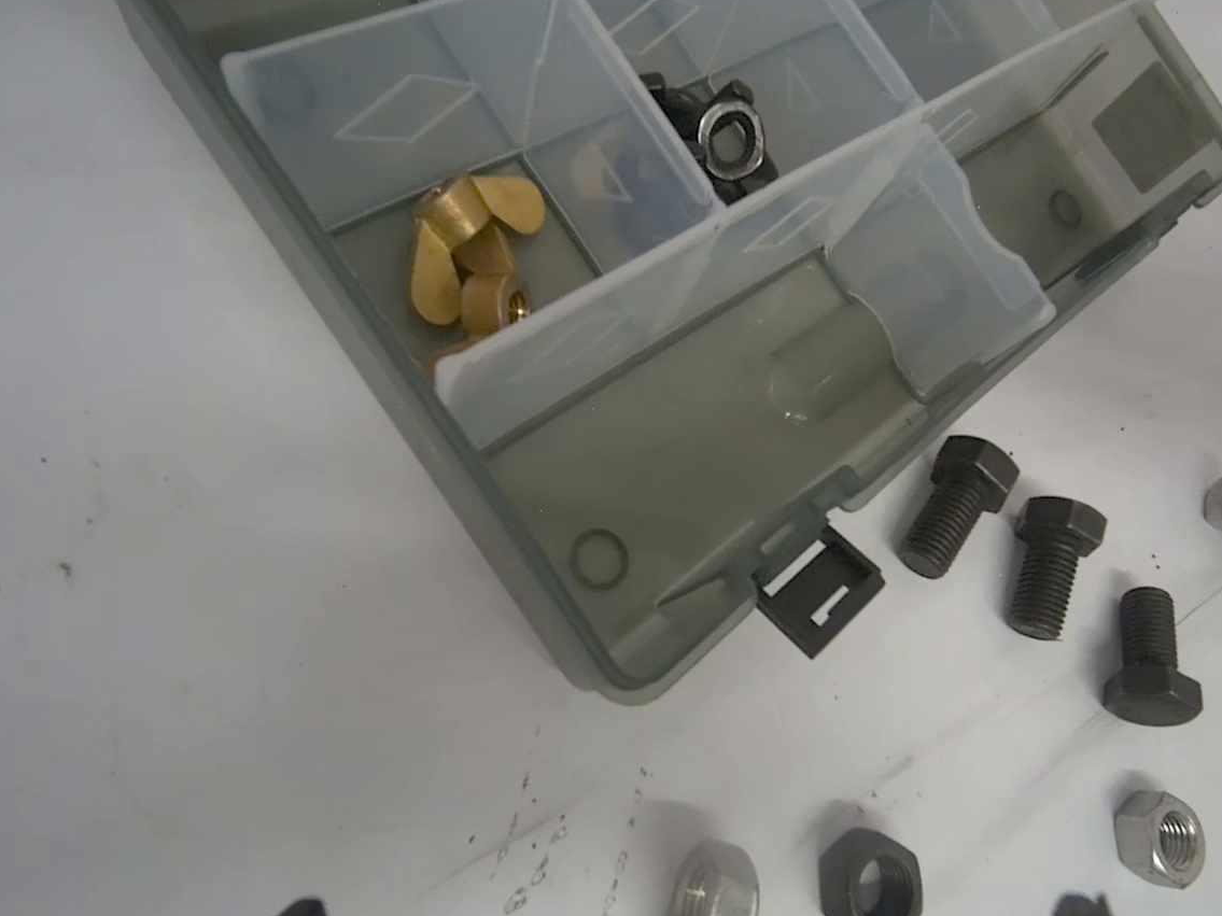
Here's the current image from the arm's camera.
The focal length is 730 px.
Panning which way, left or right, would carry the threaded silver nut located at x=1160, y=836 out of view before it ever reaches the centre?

left

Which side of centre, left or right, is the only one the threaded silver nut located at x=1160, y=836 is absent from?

left

